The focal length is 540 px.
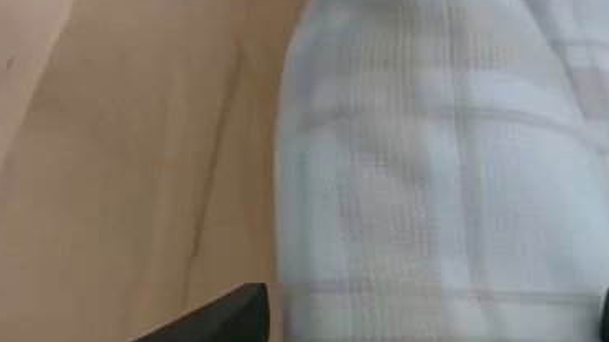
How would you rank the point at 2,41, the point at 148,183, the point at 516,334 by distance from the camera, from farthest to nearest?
the point at 2,41
the point at 148,183
the point at 516,334

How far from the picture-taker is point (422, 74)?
0.130 m

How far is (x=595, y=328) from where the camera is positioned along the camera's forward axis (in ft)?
0.331

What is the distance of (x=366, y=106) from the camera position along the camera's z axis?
12.7cm

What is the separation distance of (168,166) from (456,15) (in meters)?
0.101

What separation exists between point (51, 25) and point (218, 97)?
0.259ft

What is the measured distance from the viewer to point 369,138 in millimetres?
122

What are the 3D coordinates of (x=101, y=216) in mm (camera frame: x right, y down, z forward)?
(-61, 14, 174)

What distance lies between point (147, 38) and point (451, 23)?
4.94 inches

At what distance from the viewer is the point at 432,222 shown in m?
0.112

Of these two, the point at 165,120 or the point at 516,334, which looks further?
the point at 165,120

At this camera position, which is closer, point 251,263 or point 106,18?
point 251,263

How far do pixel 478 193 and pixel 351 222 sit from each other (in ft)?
0.095

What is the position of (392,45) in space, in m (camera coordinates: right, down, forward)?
(0.022, -0.031, 0.135)

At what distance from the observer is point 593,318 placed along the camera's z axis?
102 mm

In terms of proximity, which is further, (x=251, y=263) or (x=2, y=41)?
(x=2, y=41)

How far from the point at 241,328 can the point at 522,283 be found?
0.190ft

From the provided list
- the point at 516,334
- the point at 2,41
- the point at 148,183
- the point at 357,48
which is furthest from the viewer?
the point at 2,41

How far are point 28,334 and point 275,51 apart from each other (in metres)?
0.120

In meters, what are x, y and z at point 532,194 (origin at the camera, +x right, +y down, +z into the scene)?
(0.051, 0.005, 0.114)

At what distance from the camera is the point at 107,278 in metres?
0.162

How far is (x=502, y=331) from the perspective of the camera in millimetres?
100

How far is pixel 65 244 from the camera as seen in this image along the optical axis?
0.170m
